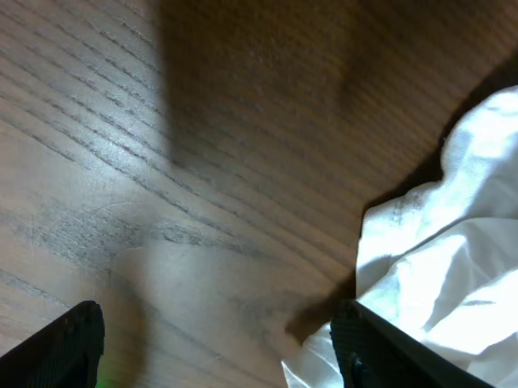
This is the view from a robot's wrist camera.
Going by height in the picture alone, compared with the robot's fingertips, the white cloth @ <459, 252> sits higher.
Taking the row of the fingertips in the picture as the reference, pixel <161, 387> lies below it.
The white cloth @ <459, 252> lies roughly 11.8 cm from the fingertips.
